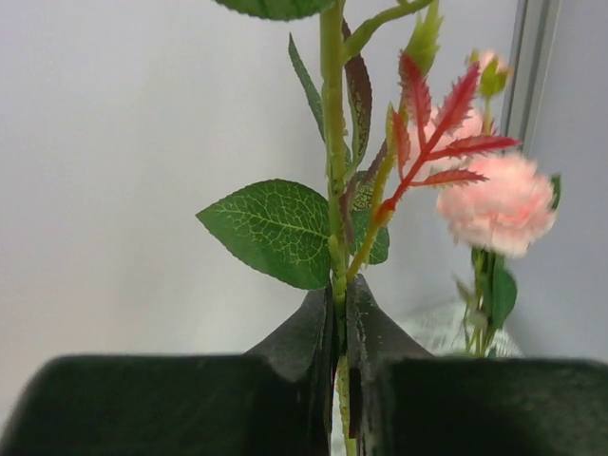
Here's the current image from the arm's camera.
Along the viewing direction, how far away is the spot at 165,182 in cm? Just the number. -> 48.5
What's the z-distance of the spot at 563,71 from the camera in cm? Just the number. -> 41.5
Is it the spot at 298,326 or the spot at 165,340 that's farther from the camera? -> spot at 165,340
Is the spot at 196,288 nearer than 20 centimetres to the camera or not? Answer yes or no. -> no
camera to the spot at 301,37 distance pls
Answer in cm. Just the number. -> 43.0
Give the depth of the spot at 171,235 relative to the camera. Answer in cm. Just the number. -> 52.7
